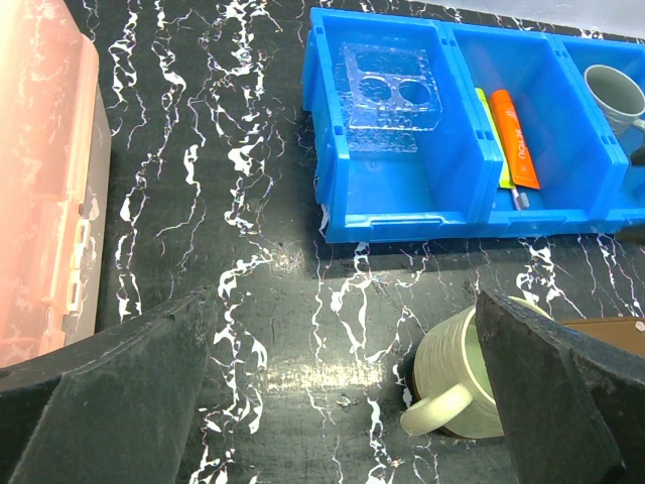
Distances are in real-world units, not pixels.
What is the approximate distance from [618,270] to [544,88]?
0.244 m

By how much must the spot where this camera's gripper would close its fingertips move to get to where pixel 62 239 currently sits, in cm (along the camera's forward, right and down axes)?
(13.5, -17.1, -2.1)

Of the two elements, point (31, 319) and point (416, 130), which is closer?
point (31, 319)

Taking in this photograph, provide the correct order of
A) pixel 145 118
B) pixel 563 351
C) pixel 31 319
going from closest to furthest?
pixel 563 351 < pixel 31 319 < pixel 145 118

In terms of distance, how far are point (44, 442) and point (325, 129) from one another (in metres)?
0.391

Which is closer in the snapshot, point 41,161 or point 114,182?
point 41,161

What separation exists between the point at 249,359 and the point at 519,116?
1.539 feet

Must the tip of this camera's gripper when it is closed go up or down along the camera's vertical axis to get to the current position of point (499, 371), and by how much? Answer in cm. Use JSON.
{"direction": "down", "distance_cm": 1.9}

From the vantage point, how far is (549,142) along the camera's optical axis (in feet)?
1.712

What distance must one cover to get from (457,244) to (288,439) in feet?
0.891

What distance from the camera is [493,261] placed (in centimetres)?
48.2

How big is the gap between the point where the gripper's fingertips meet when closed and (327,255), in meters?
0.304

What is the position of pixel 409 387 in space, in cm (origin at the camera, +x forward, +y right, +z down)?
(40.1, 8.2, 13.6)

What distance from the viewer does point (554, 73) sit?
0.506 meters

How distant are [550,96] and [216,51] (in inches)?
16.69

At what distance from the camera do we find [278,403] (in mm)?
377

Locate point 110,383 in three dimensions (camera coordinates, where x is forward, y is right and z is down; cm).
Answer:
(8.7, -4.1, 2.8)

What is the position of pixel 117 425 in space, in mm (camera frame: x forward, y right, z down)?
(90, -41, 37)

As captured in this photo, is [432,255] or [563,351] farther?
[432,255]

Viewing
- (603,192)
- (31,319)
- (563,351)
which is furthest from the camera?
(603,192)

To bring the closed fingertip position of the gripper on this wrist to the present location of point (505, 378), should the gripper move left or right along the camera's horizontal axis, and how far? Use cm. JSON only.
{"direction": "right", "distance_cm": 4.4}

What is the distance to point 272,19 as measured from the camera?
0.615 m

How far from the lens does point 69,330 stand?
28.9cm

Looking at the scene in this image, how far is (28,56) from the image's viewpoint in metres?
0.282

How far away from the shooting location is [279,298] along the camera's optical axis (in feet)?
1.386

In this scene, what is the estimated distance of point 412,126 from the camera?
18.82 inches
